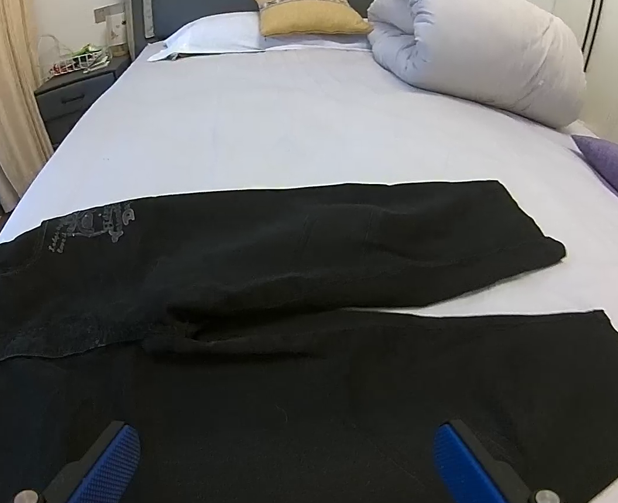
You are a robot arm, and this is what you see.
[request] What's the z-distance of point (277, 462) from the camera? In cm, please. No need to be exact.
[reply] About 22 centimetres.
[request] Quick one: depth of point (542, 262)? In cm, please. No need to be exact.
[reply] About 40 centimetres.
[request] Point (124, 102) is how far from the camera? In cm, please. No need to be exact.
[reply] About 74 centimetres.
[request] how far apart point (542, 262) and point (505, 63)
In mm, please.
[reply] About 739 millimetres.
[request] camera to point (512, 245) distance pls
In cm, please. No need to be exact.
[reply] About 41 centimetres.
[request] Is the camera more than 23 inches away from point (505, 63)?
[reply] Yes.
